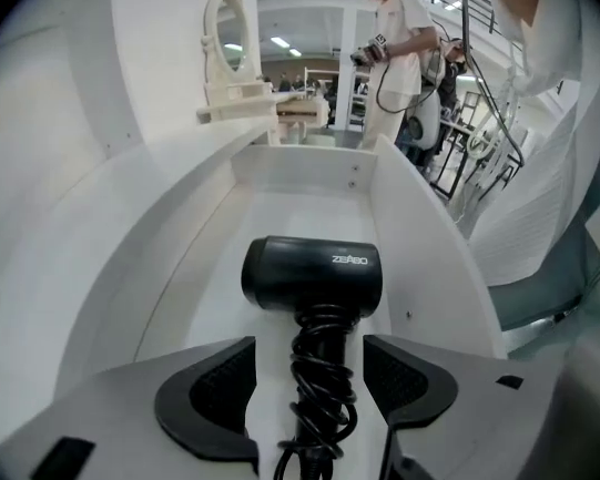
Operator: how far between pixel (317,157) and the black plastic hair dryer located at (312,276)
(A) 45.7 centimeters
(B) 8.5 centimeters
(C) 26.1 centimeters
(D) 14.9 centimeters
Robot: (C) 26.1 centimeters
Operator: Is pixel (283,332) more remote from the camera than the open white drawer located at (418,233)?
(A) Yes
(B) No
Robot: (A) Yes
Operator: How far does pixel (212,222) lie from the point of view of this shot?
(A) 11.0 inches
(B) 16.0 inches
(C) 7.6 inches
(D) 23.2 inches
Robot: (A) 11.0 inches
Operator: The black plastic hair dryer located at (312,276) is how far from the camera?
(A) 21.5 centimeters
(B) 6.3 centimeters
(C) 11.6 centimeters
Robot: (C) 11.6 centimeters
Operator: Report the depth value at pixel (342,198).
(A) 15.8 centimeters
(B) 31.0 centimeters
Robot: (B) 31.0 centimeters
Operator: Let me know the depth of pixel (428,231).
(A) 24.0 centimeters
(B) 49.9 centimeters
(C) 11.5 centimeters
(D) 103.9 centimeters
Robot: (C) 11.5 centimeters
